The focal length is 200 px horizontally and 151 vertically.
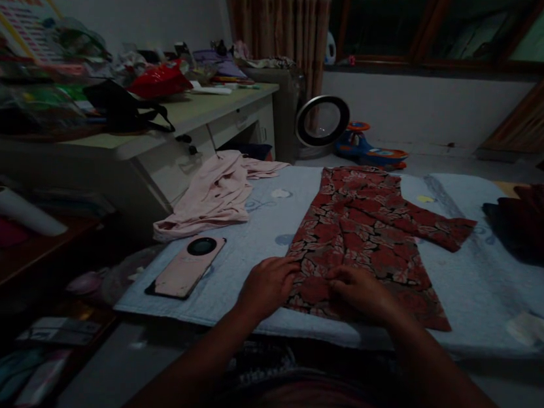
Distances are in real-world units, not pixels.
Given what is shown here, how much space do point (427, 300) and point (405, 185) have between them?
52.2cm

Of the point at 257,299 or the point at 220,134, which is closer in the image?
the point at 257,299

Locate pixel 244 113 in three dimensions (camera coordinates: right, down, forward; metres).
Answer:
(-0.107, -0.495, 0.874)

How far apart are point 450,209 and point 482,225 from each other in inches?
3.74

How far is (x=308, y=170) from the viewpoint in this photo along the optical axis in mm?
768

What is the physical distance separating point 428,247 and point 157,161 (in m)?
0.681

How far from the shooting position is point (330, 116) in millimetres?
1616

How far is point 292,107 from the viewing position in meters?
1.386

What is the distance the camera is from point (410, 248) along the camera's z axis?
0.421 meters

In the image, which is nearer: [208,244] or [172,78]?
[208,244]

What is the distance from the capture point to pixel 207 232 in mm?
512

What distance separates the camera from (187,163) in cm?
60.2

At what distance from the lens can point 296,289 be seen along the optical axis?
1.191ft

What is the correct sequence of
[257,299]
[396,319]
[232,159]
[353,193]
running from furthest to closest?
[232,159] → [353,193] → [257,299] → [396,319]

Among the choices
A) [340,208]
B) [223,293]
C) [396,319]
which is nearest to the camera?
[396,319]

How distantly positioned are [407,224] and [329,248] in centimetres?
23.4

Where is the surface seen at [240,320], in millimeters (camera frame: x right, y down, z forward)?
(-42, 221, 293)

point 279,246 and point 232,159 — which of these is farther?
point 232,159

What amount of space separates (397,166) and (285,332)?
6.246 ft

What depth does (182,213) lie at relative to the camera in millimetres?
559

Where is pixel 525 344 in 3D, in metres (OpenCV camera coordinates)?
(0.403, 0.298, 0.262)

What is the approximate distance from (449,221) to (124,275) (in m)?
0.950

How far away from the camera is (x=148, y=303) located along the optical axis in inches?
14.61
